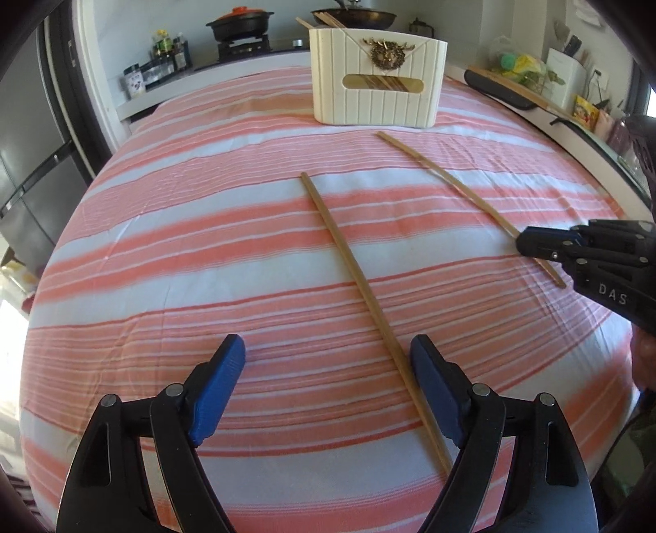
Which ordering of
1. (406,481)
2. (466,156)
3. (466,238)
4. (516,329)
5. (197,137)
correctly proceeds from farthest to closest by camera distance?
(197,137) > (466,156) > (466,238) > (516,329) > (406,481)

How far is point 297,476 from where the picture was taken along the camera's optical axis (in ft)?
0.27

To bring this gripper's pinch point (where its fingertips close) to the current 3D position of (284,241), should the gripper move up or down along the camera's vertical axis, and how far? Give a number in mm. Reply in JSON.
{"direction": "up", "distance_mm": 54}

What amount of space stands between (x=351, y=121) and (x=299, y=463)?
0.32 meters

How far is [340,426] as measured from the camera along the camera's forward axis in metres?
0.10

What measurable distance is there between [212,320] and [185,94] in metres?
0.70

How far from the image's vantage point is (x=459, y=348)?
0.11 m

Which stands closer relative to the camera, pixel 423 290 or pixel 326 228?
pixel 423 290

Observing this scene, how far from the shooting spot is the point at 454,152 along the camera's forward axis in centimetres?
23.4

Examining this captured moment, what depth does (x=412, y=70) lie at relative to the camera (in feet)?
0.68

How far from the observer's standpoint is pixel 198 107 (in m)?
0.37

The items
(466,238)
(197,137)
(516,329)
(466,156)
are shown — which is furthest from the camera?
(197,137)

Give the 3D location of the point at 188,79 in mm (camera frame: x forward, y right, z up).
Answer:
(465, -375, 524)

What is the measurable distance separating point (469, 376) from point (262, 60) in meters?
0.76

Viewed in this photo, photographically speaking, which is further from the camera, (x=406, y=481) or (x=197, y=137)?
(x=197, y=137)

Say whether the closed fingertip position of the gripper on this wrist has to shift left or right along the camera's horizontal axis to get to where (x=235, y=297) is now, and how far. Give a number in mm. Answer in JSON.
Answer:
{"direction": "left", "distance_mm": 50}

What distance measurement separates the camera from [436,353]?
3.64 inches

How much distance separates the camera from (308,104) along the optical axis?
31.9 centimetres

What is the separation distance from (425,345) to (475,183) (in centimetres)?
18.4

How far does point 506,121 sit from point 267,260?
0.52 m

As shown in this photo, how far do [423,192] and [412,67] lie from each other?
16.7 cm

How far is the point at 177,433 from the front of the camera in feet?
0.17

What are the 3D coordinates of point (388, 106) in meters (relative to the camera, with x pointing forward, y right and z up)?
(0.248, 0.075, 0.196)

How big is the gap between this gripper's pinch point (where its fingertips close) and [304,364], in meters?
0.02

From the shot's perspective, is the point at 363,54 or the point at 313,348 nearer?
the point at 313,348

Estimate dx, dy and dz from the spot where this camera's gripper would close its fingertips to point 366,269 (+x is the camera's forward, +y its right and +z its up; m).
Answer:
(0.015, 0.024, 0.036)

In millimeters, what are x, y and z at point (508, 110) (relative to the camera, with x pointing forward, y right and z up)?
(407, 454, 399)
